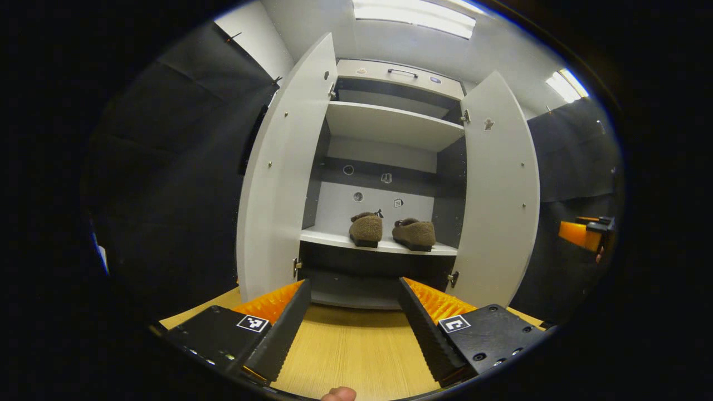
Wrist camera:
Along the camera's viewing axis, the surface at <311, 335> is 36.1 cm out.
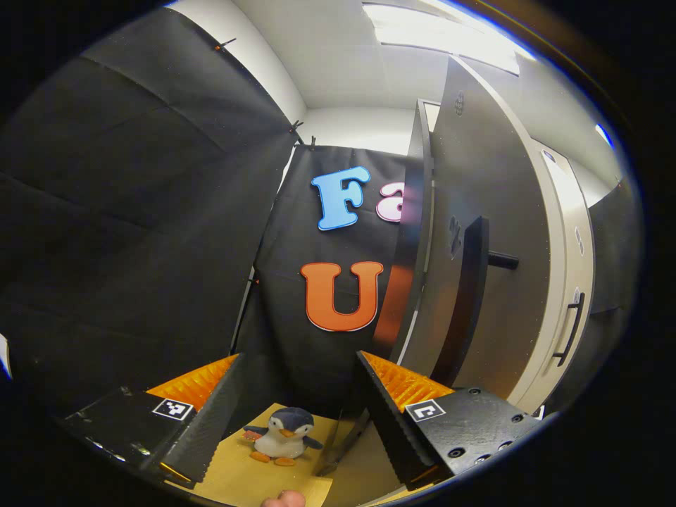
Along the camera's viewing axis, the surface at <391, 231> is 92.2 cm out.
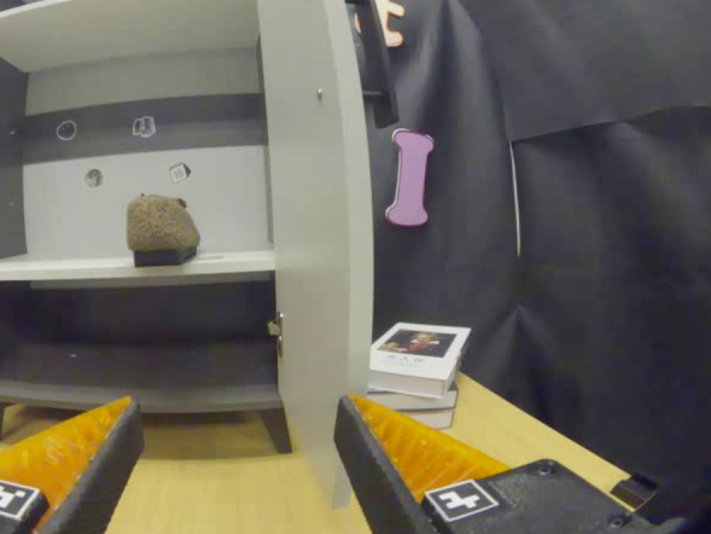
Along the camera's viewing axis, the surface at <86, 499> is 6.4 cm out.
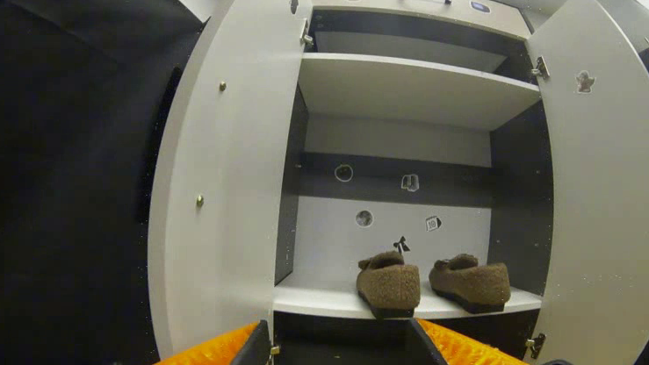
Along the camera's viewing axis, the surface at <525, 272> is 41.2 cm out.
